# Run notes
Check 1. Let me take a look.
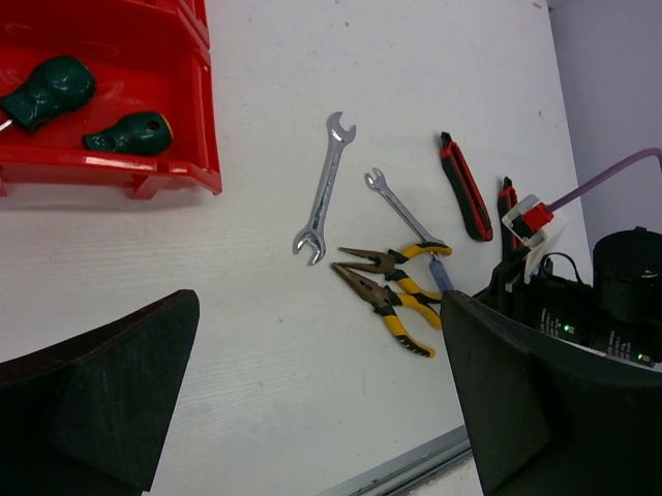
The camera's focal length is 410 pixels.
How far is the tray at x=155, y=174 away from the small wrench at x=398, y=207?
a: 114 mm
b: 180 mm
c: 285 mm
c
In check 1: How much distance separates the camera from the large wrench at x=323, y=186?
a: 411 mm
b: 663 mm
a
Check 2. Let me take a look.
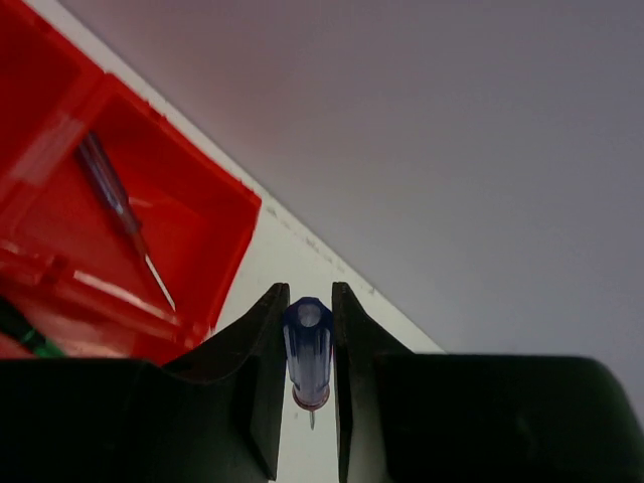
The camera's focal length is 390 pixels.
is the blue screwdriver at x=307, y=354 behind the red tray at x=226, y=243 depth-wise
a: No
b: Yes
a
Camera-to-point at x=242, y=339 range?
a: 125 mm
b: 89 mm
b
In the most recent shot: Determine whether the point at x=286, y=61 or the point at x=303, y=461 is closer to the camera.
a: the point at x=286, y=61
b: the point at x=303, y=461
a
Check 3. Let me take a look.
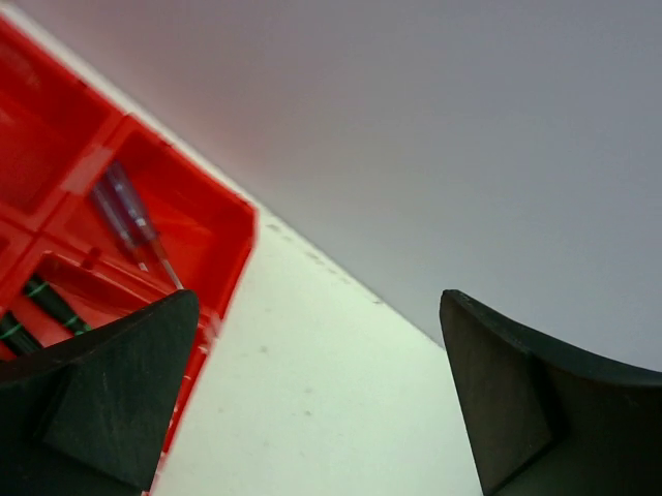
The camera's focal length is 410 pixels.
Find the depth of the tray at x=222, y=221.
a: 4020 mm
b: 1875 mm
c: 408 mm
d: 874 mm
c
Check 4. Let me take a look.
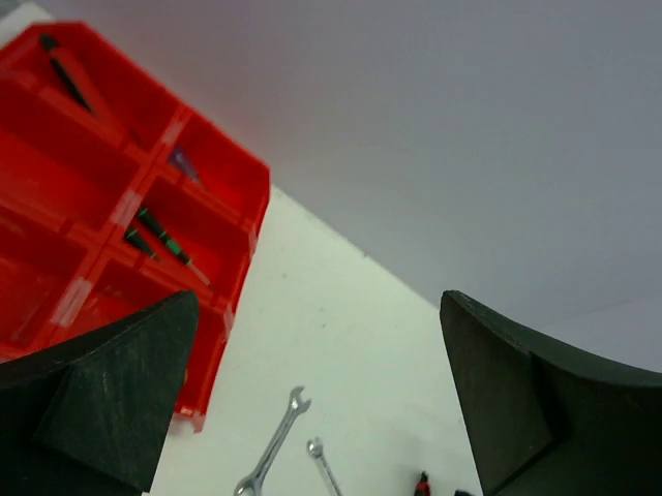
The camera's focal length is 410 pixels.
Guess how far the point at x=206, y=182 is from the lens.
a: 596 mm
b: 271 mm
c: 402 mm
a
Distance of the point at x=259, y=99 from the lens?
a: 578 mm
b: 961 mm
a
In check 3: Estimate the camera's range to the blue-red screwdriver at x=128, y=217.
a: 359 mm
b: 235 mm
a
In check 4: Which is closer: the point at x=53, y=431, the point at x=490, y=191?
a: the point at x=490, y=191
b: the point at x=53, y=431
b
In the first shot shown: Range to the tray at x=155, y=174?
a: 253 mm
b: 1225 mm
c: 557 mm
a
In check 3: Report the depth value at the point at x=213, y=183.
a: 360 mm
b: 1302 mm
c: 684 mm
a
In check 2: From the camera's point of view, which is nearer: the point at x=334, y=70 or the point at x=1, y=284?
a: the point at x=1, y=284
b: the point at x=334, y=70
a
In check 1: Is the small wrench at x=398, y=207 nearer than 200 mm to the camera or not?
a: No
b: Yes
a
